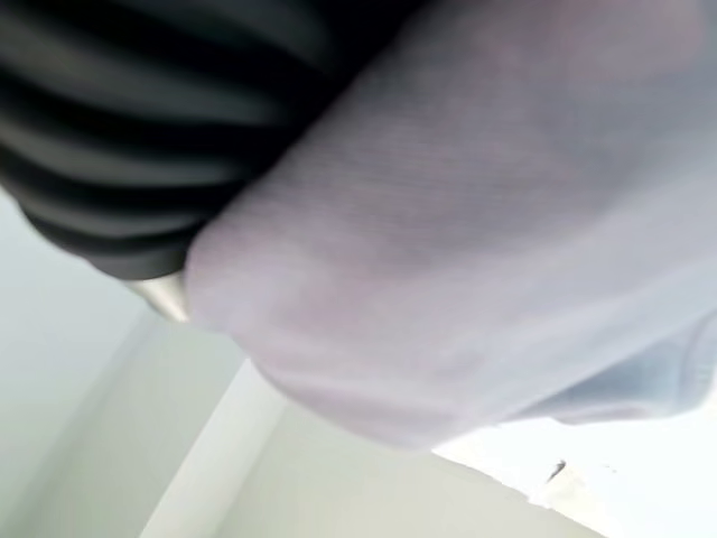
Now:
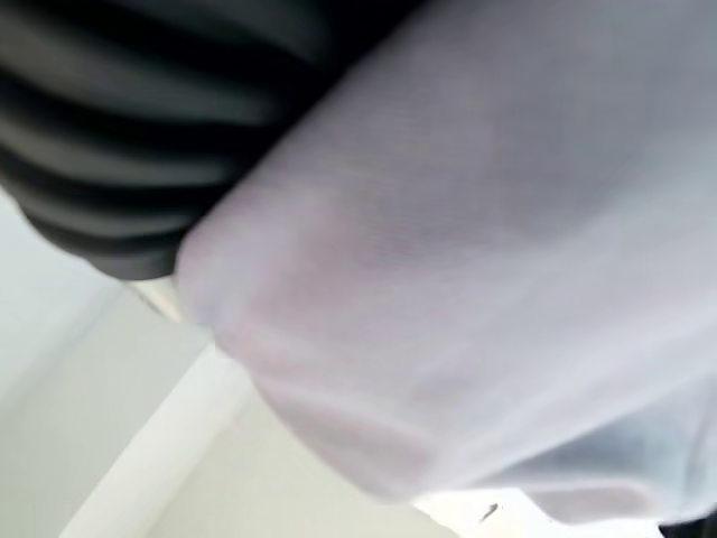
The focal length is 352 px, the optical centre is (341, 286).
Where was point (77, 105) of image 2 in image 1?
on the gripper
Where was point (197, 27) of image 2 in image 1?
on the gripper
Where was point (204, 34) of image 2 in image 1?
on the gripper
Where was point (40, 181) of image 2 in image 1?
on the gripper
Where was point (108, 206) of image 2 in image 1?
on the gripper
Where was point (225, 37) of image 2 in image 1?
on the gripper
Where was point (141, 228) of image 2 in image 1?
on the gripper
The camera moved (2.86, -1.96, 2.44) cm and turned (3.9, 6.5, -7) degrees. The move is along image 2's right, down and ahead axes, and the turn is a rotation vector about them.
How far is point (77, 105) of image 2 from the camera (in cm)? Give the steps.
In image 1: it moves with the camera, so can't triangulate
Estimated depth ~ 5.1 cm
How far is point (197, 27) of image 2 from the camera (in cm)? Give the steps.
In image 1: it moves with the camera, so can't triangulate
Estimated depth ~ 4.6 cm
